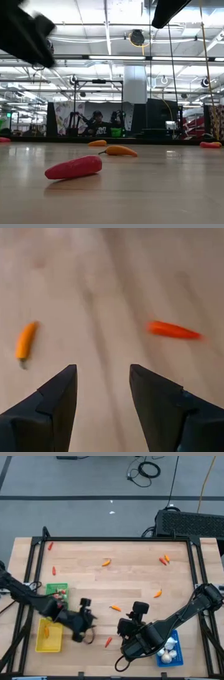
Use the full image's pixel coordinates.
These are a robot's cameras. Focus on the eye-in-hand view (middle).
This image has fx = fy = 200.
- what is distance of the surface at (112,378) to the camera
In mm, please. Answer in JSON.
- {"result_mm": 215}
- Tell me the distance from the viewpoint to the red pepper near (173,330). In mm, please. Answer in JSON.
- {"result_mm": 220}
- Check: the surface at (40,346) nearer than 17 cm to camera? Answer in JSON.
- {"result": false}
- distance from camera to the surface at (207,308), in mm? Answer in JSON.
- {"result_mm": 237}
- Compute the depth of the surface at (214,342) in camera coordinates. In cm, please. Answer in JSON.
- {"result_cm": 22.2}
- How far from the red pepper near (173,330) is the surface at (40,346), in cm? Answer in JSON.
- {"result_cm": 15.1}
